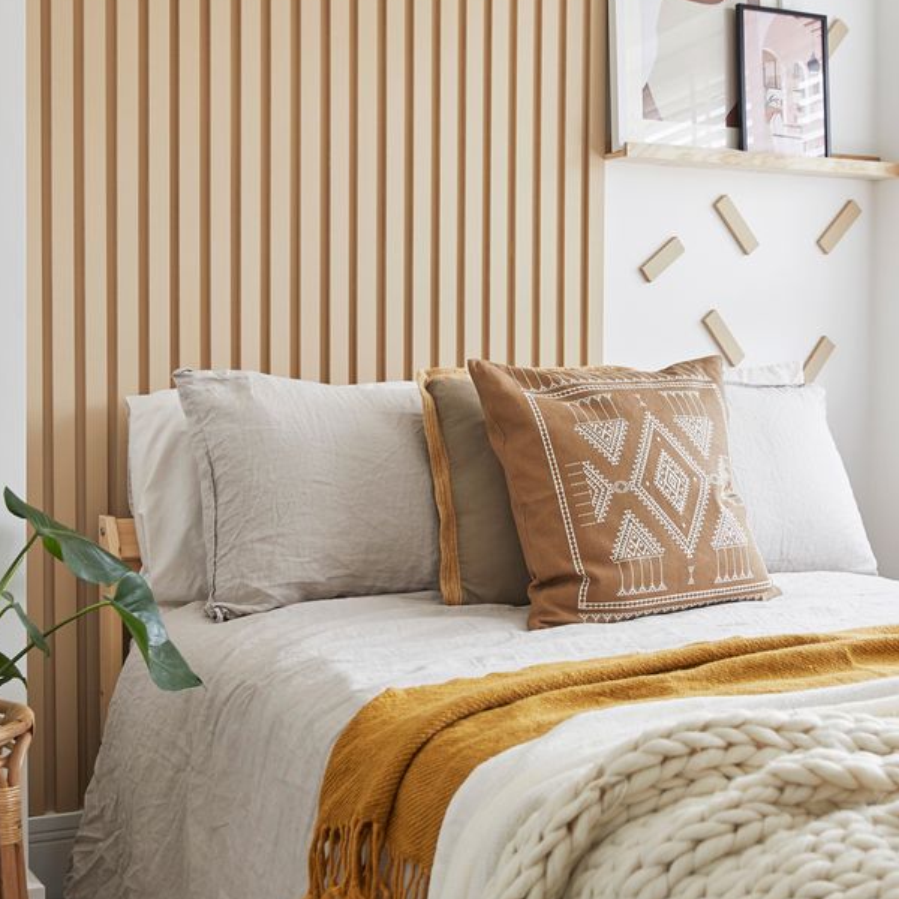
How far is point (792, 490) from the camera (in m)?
2.639
